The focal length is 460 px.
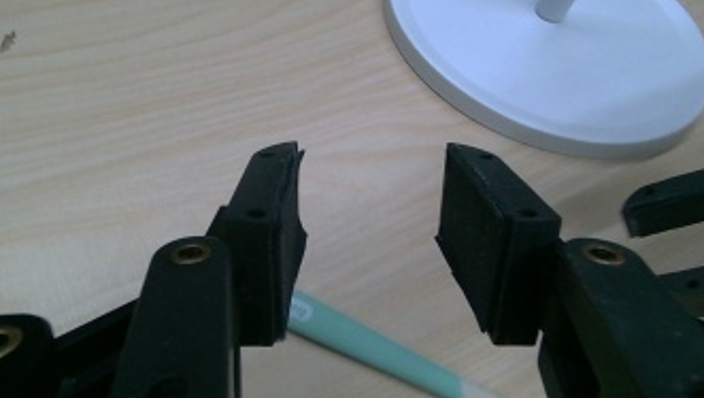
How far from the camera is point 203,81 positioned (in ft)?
0.769

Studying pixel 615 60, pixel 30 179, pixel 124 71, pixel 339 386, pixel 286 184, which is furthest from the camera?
pixel 615 60

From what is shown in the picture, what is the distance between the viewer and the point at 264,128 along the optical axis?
0.226 m

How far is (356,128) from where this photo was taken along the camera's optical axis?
0.234m

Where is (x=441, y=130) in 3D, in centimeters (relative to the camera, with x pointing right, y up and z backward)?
(4.7, 3.6, -24.2)

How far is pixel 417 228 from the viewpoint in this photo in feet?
0.693

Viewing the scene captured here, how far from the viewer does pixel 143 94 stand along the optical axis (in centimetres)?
22.5

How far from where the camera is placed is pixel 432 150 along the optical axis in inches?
9.24

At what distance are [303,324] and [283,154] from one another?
0.304 feet

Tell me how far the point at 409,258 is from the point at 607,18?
22.2 centimetres

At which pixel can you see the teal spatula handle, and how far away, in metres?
(375, 345), 0.177 metres

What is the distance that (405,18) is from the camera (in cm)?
26.6

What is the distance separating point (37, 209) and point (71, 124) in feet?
0.148

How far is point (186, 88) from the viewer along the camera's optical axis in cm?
23.1

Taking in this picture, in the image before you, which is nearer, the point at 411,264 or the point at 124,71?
the point at 411,264

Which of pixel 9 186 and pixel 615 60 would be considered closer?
pixel 9 186

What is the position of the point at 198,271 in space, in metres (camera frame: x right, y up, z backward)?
(-0.023, -0.011, -0.070)

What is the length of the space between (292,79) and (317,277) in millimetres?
111
